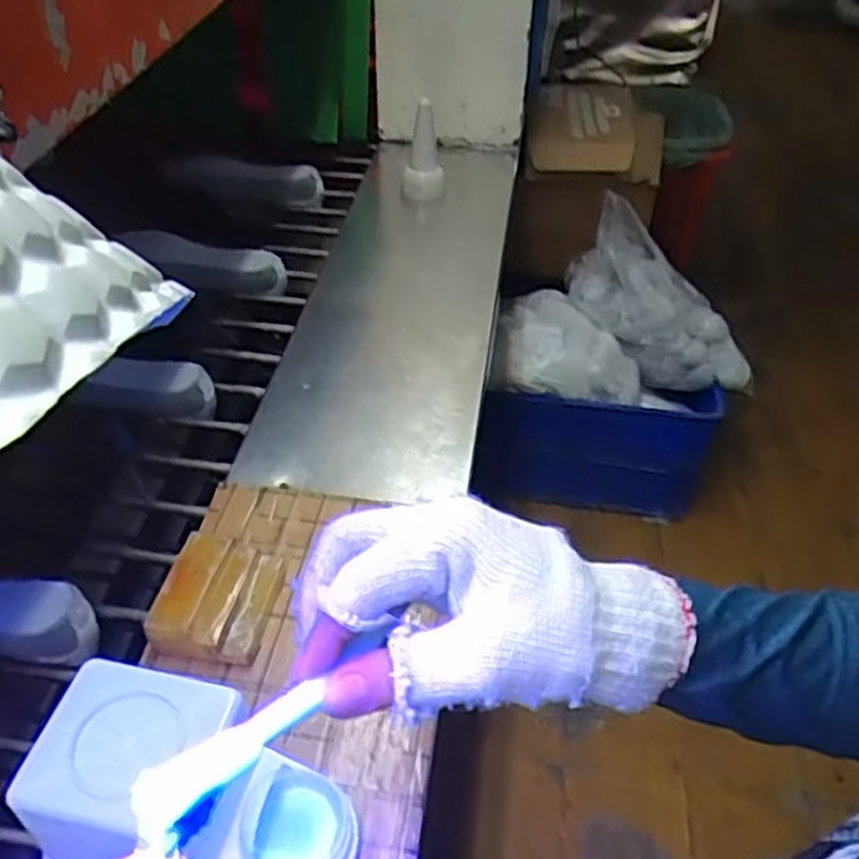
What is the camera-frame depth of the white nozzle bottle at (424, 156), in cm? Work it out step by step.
Edges: (428, 98), (413, 201)
Real span across the view ≈ 15.6 cm
Span in the image = sqrt((428 - 413)^2 + (201 - 98)^2) = 104 px
Focal length ≈ 800 px
Depth = focal length * real span / span in the image = 800 * 15.6 / 104 = 120.0 cm
